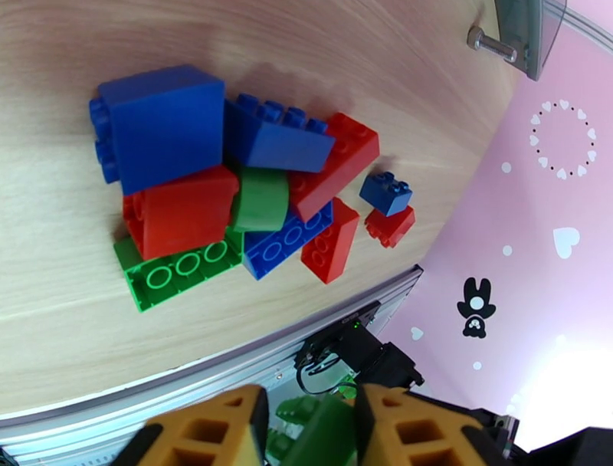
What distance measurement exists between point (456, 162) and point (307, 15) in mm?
357

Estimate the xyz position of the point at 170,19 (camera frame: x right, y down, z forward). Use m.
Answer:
(-0.051, -0.080, 0.087)

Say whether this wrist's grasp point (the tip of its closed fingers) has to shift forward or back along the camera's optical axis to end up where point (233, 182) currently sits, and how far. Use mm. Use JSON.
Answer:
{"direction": "forward", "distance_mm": 31}

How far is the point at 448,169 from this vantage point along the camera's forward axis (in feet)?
1.33

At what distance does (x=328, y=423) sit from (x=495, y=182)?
66.2 centimetres

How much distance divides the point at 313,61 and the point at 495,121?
0.46 metres

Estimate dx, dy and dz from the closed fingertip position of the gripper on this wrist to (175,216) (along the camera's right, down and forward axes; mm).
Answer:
(-51, -57, 20)

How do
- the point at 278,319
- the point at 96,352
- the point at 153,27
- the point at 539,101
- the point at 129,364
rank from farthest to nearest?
the point at 539,101 → the point at 278,319 → the point at 129,364 → the point at 96,352 → the point at 153,27

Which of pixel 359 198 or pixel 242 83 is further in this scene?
pixel 359 198

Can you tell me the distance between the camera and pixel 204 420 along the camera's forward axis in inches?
2.65

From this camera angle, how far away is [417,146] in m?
0.29

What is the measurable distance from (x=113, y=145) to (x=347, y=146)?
0.12 meters

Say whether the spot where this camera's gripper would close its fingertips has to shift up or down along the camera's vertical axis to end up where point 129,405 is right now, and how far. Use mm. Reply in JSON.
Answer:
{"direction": "down", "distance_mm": 98}

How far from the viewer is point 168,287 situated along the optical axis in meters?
0.15

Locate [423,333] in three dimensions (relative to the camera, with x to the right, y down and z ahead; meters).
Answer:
(0.285, 0.232, 0.746)

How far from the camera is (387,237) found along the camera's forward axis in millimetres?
297

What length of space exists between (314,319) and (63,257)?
1.030 ft

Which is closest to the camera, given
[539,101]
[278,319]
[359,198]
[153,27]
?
[153,27]

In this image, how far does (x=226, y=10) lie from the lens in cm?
9.8

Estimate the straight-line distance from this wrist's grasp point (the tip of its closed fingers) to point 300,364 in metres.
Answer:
0.36

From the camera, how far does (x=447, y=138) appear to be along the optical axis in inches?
13.26

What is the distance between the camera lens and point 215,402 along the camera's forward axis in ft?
0.24

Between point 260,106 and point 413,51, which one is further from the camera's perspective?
point 413,51

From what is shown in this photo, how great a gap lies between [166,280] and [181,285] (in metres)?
0.01

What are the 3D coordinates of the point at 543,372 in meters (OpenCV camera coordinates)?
(0.559, 0.317, 0.550)

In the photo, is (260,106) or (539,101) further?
(539,101)

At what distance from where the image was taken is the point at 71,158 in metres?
0.09
